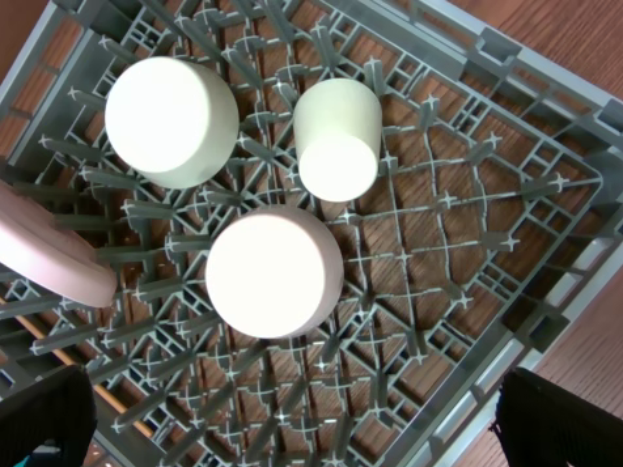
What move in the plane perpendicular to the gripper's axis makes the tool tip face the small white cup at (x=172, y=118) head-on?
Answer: 0.105 m to the left; 0.012 m up
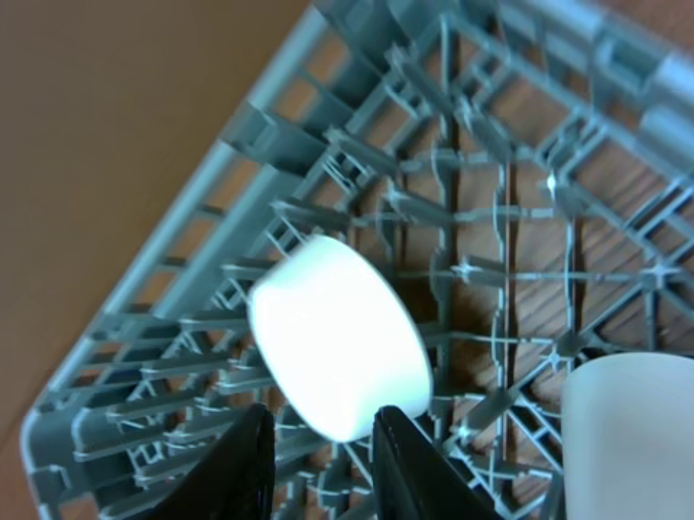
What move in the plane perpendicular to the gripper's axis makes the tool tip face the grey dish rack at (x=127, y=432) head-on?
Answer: 0.180 m to the left; 0.255 m down
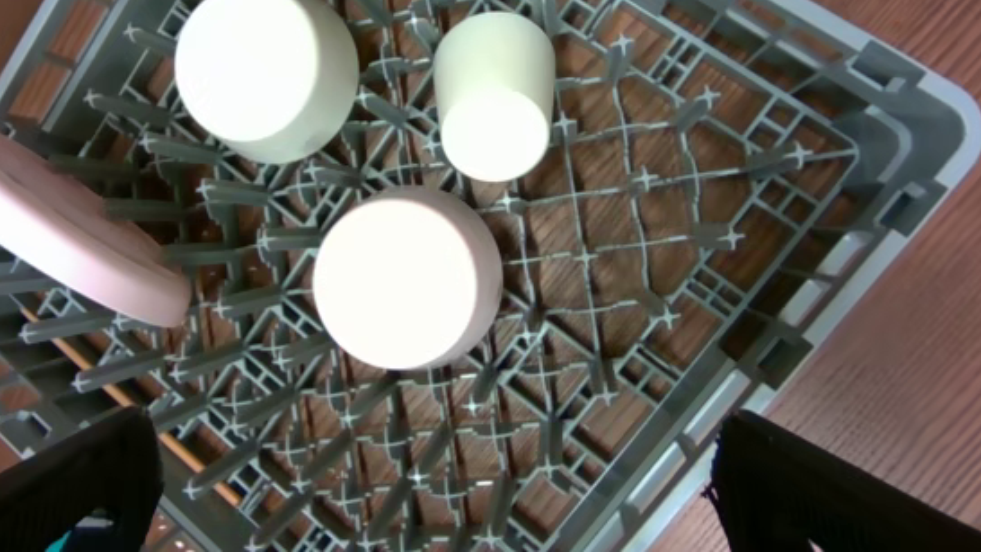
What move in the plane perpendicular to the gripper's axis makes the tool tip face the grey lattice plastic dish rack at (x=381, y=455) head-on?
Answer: 0.040 m to the left; 0.254 m down
